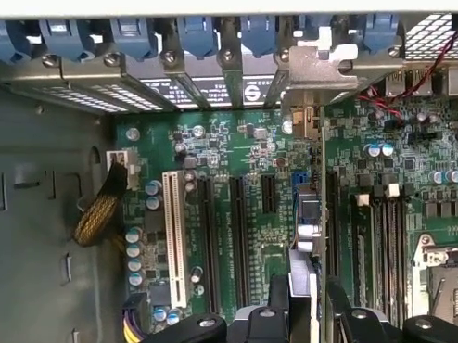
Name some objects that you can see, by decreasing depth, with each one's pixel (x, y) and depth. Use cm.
- yellow wire bundle: [93, 222], 16.7 cm
- blue plastic clip: [310, 25], 12.9 cm
- blue plastic clip: [379, 31], 12.0 cm
- blue plastic clip: [258, 33], 11.9 cm
- blue plastic clip: [197, 37], 11.7 cm
- blue plastic clip: [135, 38], 11.5 cm
- blue plastic clip: [71, 40], 11.3 cm

